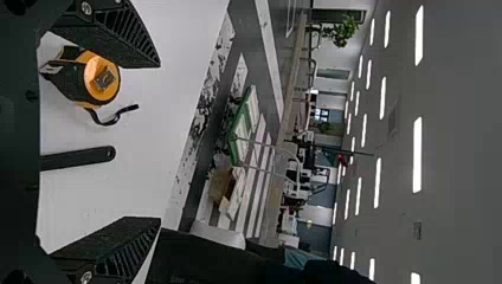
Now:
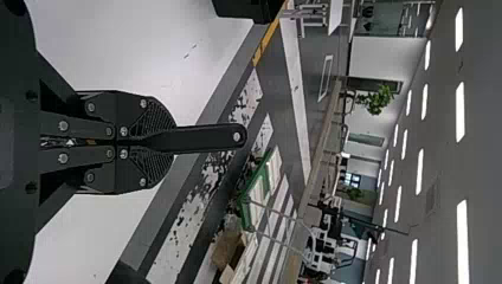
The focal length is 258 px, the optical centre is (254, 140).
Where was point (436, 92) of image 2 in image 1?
[398, 18]
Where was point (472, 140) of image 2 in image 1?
[430, 62]
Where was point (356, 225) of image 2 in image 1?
[329, 153]
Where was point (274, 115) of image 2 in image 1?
[247, 54]
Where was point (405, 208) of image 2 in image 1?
[370, 133]
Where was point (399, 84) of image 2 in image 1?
[363, 13]
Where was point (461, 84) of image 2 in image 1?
[421, 7]
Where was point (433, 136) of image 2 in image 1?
[395, 63]
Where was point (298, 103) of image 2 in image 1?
[268, 40]
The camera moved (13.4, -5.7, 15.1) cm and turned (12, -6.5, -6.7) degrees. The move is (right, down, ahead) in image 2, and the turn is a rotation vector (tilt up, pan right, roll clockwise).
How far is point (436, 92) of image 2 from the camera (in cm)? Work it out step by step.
Same point in image 1: (398, 18)
Lens distortion: small
Without the rotation = (398, 18) rotated by (-12, 6.5, 6.7) degrees = (438, 91)
Disparity in x = 438 - 436 = 2 px, too small to triangulate
Depth ≈ 656.5 cm
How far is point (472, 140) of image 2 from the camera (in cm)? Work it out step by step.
Same point in image 1: (430, 62)
Lens distortion: small
Without the rotation = (430, 62) rotated by (-12, 6.5, 6.7) degrees = (475, 137)
Disparity in x = 475 - 472 = 3 px, too small to triangulate
Depth ≈ 401.7 cm
